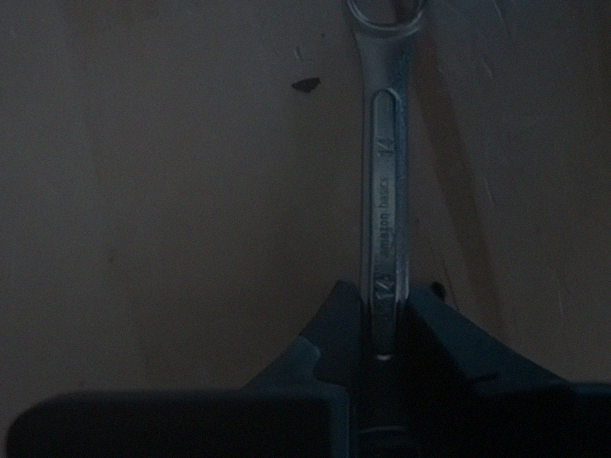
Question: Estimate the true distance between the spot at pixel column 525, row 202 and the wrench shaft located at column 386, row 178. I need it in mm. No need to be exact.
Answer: approx. 36 mm

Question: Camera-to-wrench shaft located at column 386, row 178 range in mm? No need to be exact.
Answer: approx. 89 mm

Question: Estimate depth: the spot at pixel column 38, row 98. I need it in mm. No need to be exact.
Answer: approx. 102 mm

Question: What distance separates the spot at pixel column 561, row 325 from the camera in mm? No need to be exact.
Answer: approx. 93 mm

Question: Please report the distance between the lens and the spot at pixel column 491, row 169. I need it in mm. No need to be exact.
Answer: approx. 93 mm

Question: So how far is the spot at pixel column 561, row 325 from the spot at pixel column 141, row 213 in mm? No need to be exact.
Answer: approx. 102 mm

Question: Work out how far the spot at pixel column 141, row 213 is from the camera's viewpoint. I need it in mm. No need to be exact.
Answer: approx. 98 mm

